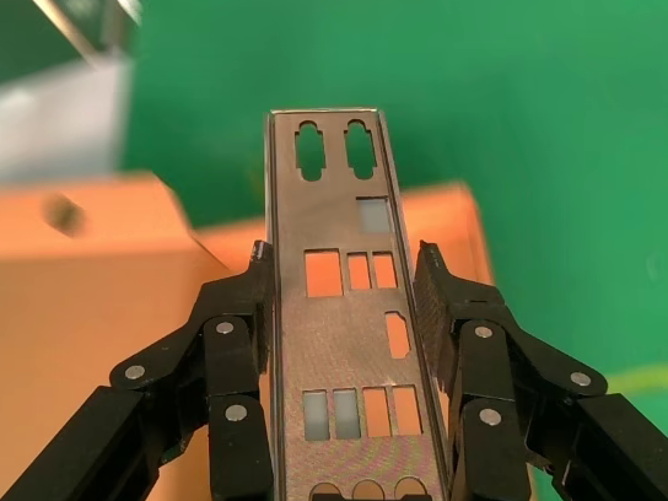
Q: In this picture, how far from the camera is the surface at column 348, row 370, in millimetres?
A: The distance from the camera to the surface at column 348, row 370 is 149 millimetres.
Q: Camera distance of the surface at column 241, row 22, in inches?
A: The range from the camera to the surface at column 241, row 22 is 21.1 inches.
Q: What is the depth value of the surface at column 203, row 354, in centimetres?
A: The distance between the lens and the surface at column 203, row 354 is 12.2 centimetres.
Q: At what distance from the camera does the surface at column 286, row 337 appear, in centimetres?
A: In this image, the depth of the surface at column 286, row 337 is roughly 15.4 centimetres.
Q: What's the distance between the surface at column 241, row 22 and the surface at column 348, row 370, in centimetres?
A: The Euclidean distance from the surface at column 241, row 22 to the surface at column 348, row 370 measures 47.7 centimetres.
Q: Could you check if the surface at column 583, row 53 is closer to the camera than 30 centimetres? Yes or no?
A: no
